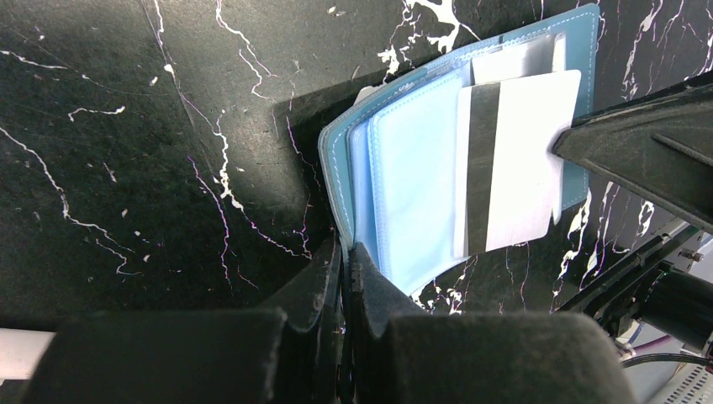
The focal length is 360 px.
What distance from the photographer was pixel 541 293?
265mm

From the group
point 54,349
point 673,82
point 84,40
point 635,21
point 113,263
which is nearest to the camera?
point 54,349

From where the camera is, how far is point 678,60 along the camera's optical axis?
0.246 m

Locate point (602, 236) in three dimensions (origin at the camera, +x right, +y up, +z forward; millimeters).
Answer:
(200, -24, 284)

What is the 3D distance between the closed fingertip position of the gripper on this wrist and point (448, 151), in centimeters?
5.9

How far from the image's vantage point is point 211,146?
115mm

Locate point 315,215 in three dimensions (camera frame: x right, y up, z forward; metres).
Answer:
(-0.013, -0.004, 0.143)

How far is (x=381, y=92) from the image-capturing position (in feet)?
0.413

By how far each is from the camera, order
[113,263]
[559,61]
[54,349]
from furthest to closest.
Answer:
[559,61], [113,263], [54,349]

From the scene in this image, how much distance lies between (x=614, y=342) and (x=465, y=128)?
13.53 inches

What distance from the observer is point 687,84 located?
150 mm

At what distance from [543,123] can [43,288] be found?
192 millimetres

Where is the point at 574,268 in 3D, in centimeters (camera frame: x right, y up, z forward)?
(17.4, -4.9, 27.9)

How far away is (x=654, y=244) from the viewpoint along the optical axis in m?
0.357

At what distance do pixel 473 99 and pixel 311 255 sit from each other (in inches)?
3.57

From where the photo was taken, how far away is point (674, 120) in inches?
5.65

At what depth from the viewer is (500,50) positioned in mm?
157

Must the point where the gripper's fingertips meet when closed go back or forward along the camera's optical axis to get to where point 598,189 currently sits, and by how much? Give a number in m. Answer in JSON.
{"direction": "forward", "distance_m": 0.105}

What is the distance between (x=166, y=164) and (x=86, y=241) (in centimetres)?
3.2

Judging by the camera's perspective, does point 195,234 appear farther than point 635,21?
No

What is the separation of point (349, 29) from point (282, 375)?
11.5 centimetres

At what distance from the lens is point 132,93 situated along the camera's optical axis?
0.326 feet

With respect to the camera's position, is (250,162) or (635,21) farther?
(635,21)

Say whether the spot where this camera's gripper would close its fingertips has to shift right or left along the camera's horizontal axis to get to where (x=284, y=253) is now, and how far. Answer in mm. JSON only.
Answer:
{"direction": "left", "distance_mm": 23}

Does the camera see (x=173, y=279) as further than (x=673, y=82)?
No

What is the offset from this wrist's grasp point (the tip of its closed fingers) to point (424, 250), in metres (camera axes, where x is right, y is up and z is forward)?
(0.035, -0.002, 0.013)

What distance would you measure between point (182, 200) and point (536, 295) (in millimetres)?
249
